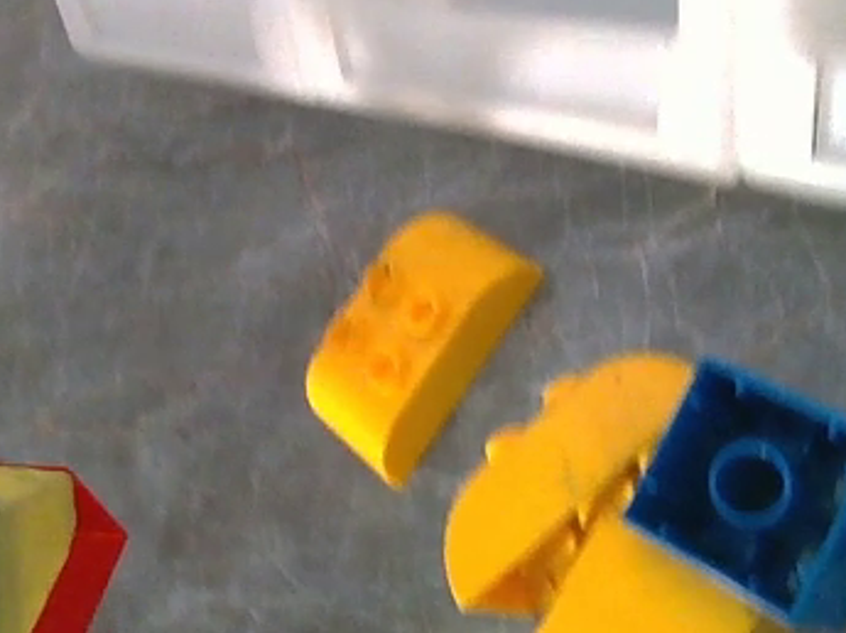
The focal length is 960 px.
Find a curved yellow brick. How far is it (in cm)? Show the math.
Location: (550, 472)
Endpoints: (459, 602), (642, 353)
Apparent size = sqrt((642 - 459)^2 + (602 - 353)^2) = 309 px
True size: about 5.9 cm
Distance = focal length * true size / apparent size = 960 * 5.9 / 309 = 18.3 cm
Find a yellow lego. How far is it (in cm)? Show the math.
Location: (440, 298)
Endpoints: (344, 437), (482, 235)
Apparent size = sqrt((482 - 344)^2 + (437 - 235)^2) = 245 px
True size: about 5.9 cm
Distance = focal length * true size / apparent size = 960 * 5.9 / 245 = 23.1 cm
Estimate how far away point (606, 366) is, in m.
0.18
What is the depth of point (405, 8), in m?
0.23
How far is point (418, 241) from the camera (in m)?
0.24
